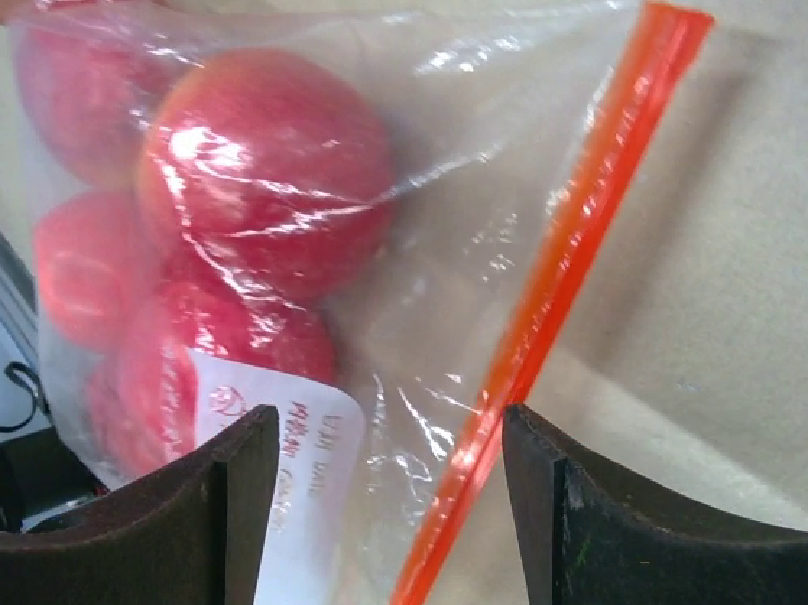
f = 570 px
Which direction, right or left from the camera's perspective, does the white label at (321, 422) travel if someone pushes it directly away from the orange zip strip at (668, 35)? left
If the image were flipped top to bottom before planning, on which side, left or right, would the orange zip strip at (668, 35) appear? right
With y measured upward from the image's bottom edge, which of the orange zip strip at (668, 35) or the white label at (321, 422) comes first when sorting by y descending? the orange zip strip
